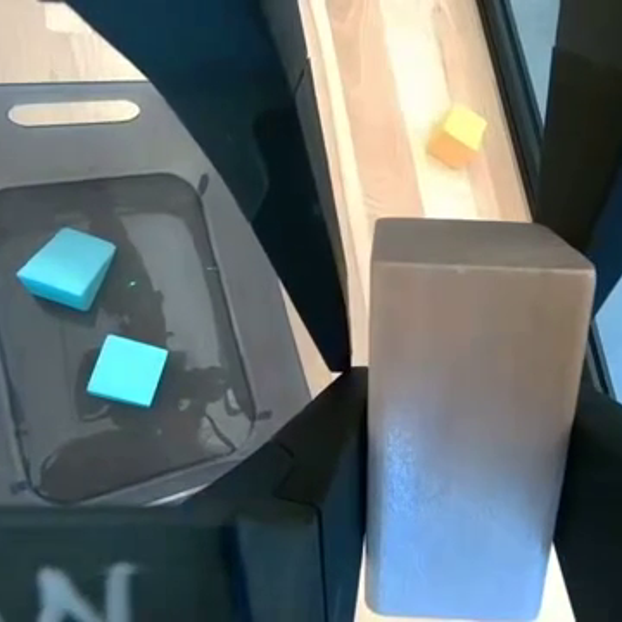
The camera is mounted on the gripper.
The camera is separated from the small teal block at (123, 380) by 11in.
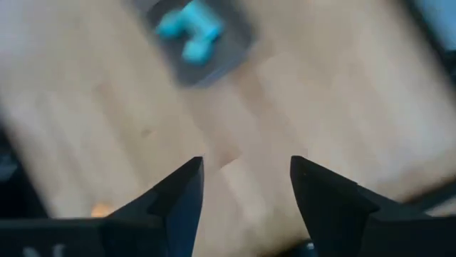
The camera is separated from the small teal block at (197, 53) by 15in.
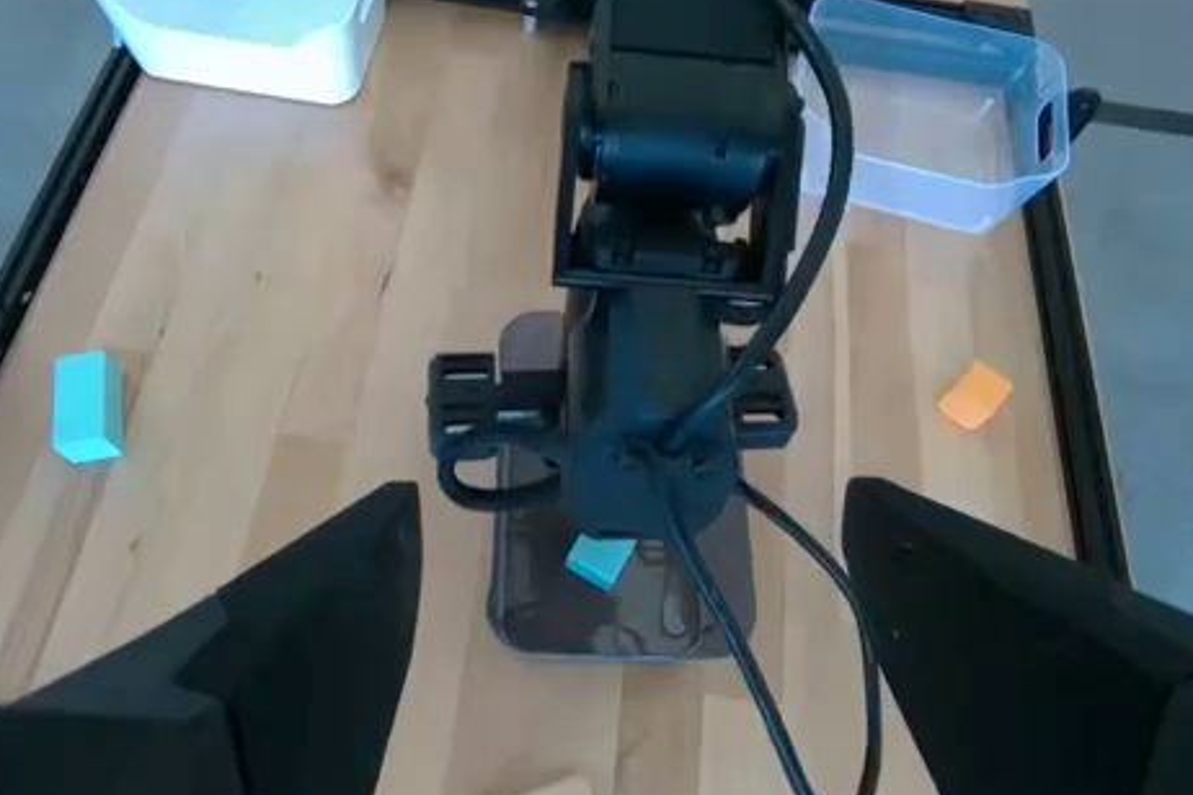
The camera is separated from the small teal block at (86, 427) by 20in.
